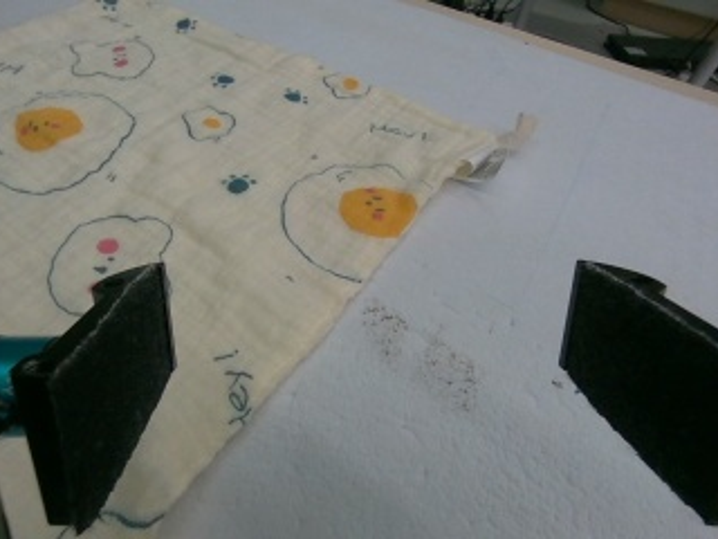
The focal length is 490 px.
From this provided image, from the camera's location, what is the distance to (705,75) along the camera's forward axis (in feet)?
5.29

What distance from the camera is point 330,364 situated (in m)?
0.17

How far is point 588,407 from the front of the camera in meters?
0.18

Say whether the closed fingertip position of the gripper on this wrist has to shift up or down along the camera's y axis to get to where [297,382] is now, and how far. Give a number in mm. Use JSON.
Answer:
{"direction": "down", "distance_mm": 33}

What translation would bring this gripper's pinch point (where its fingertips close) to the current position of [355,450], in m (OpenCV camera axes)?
(0.000, 0.051, 0.042)

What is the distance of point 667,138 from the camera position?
0.31 meters

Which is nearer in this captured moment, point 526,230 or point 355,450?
point 355,450

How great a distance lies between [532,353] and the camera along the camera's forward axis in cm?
19.0

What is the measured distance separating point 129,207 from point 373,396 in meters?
0.14

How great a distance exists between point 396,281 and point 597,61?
292mm

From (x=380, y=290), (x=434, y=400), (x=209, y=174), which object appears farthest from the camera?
(x=209, y=174)

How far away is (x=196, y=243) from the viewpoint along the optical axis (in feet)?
0.66

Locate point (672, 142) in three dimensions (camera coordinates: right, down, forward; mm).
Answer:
(185, -75, 306)

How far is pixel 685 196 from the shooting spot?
0.27m

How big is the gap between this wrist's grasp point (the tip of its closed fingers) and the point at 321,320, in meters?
0.07

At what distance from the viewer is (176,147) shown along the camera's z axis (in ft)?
0.79

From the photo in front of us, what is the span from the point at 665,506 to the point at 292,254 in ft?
0.50

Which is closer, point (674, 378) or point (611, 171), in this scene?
point (674, 378)

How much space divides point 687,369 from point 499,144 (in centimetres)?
22.5

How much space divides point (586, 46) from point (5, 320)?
7.567 ft

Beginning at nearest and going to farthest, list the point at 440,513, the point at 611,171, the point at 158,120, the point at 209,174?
1. the point at 440,513
2. the point at 209,174
3. the point at 158,120
4. the point at 611,171

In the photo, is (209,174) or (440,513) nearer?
(440,513)

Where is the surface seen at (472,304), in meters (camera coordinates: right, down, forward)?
(0.045, 0.014, 0.201)

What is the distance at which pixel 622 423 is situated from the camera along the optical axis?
0.286 feet

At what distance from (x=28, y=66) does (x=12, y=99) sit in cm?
3.8

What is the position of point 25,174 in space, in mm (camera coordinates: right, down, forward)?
(-156, -45, 214)

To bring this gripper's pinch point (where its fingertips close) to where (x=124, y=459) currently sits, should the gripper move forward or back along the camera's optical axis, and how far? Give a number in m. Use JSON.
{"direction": "back", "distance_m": 0.035}
